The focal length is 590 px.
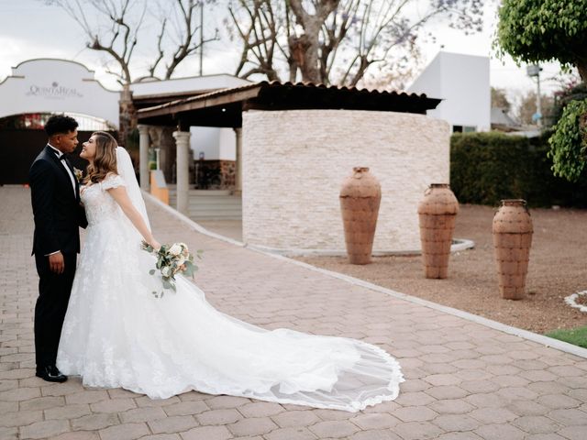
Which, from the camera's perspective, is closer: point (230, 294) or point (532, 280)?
point (230, 294)

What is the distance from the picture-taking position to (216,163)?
1006 inches

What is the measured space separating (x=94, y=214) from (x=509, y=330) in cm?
370

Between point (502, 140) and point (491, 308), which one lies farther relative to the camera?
point (502, 140)

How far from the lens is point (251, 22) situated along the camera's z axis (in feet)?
80.4

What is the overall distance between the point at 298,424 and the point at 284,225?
25.7 ft

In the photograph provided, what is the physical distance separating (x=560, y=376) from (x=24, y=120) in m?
23.9

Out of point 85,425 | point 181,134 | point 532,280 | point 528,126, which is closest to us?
point 85,425

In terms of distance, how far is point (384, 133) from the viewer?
11.0 metres

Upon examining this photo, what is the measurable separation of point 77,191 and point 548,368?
142 inches

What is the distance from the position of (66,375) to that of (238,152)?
62.0 ft

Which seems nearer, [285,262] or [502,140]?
[285,262]

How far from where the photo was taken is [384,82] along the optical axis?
112 ft

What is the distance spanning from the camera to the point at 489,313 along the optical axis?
6.22 meters

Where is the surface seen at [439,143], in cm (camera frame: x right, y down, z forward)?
(289, -151, 1172)

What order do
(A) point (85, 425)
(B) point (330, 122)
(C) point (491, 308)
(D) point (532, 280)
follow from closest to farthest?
(A) point (85, 425) < (C) point (491, 308) < (D) point (532, 280) < (B) point (330, 122)

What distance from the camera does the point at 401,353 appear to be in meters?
4.72

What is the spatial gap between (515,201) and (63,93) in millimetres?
21202

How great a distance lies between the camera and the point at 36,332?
3.99m

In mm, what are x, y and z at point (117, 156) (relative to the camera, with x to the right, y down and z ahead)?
(-1249, -453, 4219)

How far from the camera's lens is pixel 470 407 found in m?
3.61

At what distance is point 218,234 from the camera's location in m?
14.0

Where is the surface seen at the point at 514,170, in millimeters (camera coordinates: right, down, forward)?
(7470, -1662, 20094)
